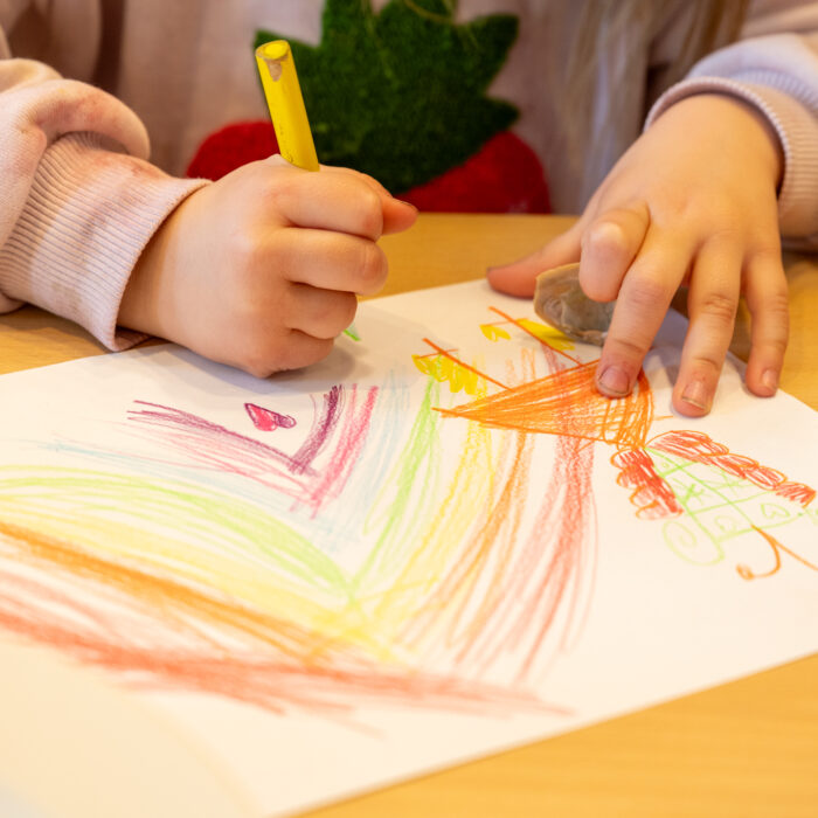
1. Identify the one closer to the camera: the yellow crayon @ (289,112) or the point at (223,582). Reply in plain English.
Depth-wise, of the yellow crayon @ (289,112) and the point at (223,582), the nearer is the point at (223,582).
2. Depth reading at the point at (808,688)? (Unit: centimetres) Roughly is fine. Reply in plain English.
The point at (808,688) has a depth from the camera of 31 cm.
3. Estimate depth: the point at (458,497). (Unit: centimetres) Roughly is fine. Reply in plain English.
The point at (458,497) sits 36 cm from the camera.
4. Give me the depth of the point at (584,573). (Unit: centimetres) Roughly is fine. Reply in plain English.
Relative to the camera, the point at (584,573) sits at a depth of 33 cm.
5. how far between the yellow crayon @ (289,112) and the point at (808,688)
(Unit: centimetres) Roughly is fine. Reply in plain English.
The straight-line distance between the yellow crayon @ (289,112) and the point at (808,688) is 23 cm.
